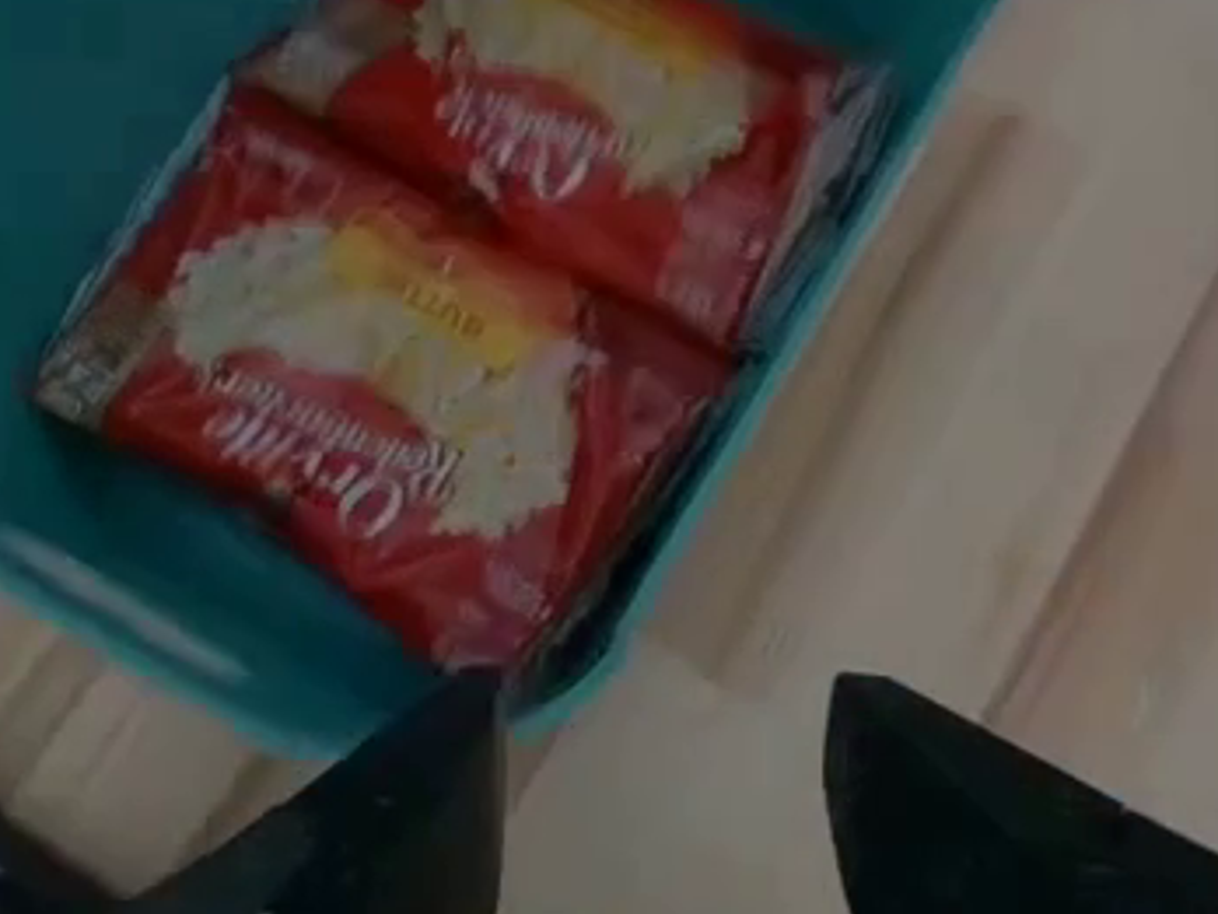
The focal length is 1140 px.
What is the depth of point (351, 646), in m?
0.29
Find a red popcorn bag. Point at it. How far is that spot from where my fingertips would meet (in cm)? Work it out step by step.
Where the fingertips would meet: pixel (684, 731), depth ~ 11.0 cm
Red popcorn bag: pixel (316, 348), depth ~ 29.2 cm
Ahead = object depth - fingertip depth = 29.2 - 11.0 = 18.2 cm
Right of the fingertips ~ -7.8 cm
Down from the fingertips ~ -6.7 cm
Straight-line distance = sqrt(ahead**2 + right**2 + down**2) = sqrt(18.2**2 + (-7.8)**2 + (-6.7)**2) = 20.9 cm
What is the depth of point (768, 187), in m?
0.30
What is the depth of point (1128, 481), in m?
0.32
